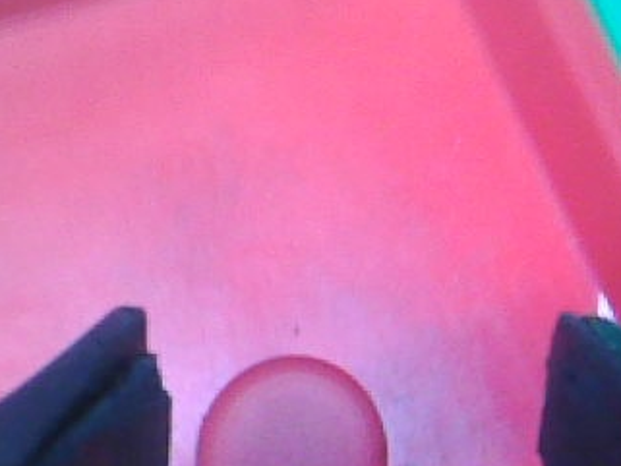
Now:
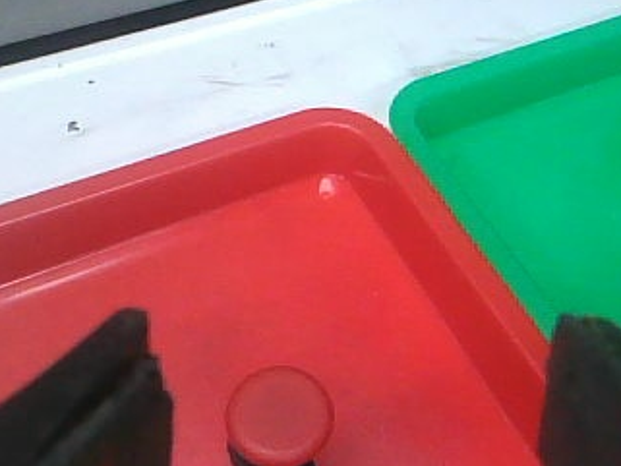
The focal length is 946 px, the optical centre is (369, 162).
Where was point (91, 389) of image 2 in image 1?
on the gripper
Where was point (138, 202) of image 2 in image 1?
out of view
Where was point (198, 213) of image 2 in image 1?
out of view
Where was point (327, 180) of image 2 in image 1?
out of view
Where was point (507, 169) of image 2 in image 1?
out of view
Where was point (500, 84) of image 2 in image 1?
out of view
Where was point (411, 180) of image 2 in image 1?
out of view
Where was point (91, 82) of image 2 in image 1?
out of view
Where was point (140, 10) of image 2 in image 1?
out of view
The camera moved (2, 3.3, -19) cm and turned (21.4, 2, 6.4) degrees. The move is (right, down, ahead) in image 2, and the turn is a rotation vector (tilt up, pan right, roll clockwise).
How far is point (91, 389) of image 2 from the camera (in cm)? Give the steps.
Same point in image 1: it moves with the camera, so can't triangulate
Estimated depth ≈ 9.4 cm
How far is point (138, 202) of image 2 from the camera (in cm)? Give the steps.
Same point in image 1: out of view, so can't triangulate
Estimated depth ≈ 46.5 cm
